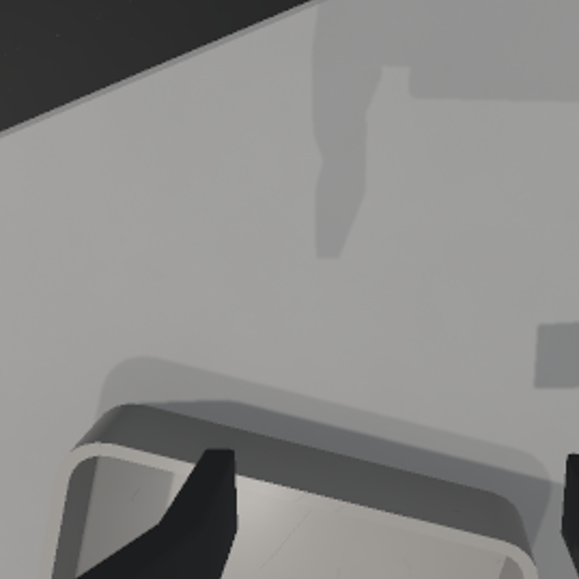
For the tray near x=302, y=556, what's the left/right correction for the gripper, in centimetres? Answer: 3.2 left
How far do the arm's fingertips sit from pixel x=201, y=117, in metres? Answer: 0.124
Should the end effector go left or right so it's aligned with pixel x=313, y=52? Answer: left
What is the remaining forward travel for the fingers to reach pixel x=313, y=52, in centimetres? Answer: 7.3
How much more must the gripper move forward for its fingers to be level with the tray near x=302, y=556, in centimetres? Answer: 7.0
